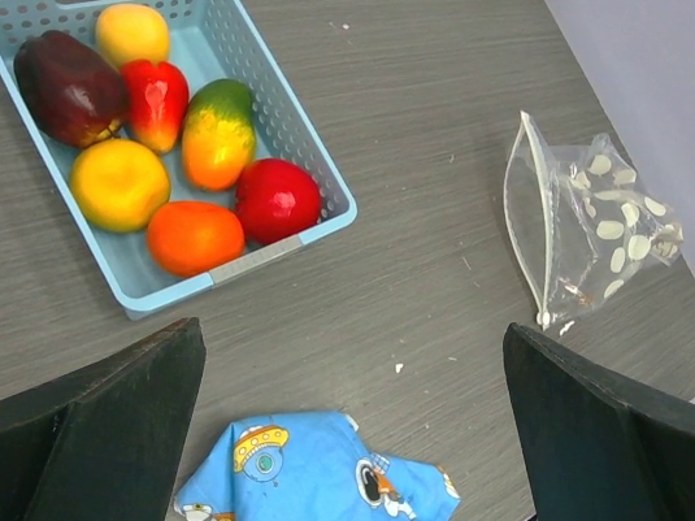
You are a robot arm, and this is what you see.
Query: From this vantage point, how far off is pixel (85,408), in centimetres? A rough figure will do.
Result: Approximately 9 centimetres
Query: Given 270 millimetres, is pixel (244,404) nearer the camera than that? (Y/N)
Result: N
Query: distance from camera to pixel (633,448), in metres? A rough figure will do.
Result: Approximately 0.08 metres
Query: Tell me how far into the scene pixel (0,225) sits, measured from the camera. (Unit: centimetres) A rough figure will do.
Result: Approximately 42 centimetres
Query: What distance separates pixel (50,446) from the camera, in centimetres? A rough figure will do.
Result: Approximately 8 centimetres
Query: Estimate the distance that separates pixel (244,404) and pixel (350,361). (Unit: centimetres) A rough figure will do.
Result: Approximately 11 centimetres
